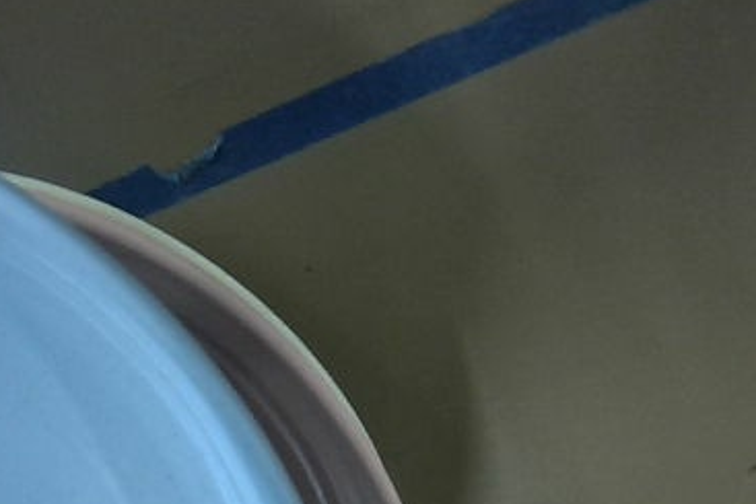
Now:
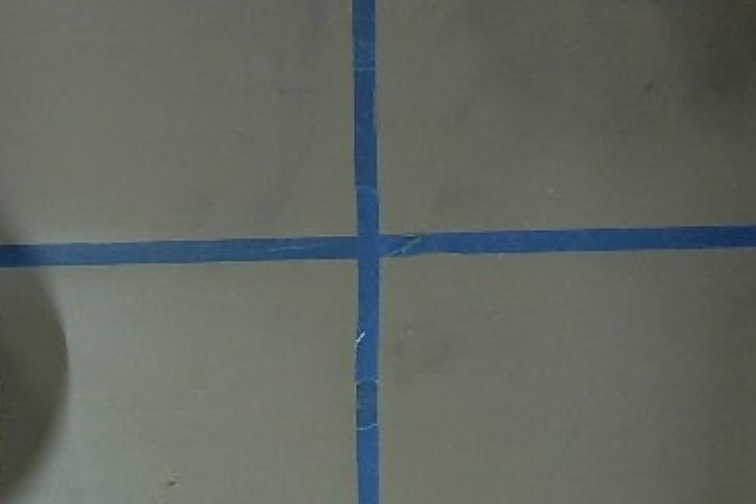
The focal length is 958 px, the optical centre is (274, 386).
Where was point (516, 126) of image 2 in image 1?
out of view
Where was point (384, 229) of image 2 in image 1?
out of view
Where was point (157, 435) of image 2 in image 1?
[700, 386]
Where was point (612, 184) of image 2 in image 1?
out of view
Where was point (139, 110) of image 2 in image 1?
out of view
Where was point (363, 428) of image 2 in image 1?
out of view
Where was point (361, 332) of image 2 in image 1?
out of view
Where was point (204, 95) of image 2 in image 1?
out of view
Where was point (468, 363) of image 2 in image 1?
out of view
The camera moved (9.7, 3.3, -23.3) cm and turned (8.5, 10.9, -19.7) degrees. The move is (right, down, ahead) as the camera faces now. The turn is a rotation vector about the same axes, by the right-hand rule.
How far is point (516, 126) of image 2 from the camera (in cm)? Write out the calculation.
In image 1: out of view, so can't triangulate
Estimated depth ~ 42.4 cm
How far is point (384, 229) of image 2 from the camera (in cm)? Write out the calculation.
In image 1: out of view, so can't triangulate
Estimated depth ~ 43.3 cm
